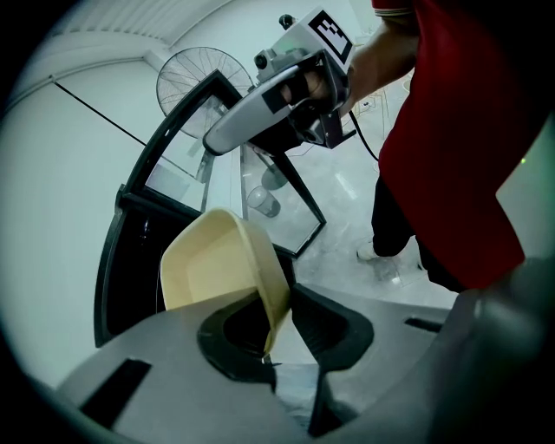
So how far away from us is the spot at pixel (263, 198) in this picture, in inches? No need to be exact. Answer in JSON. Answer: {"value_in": 22}
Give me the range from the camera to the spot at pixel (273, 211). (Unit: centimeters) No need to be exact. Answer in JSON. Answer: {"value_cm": 65}
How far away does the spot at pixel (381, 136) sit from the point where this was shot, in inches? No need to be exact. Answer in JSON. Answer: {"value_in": 41}
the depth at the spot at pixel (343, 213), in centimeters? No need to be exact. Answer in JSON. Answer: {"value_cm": 103}
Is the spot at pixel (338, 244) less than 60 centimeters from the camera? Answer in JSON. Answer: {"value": false}
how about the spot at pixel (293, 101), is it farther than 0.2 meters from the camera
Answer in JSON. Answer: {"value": false}
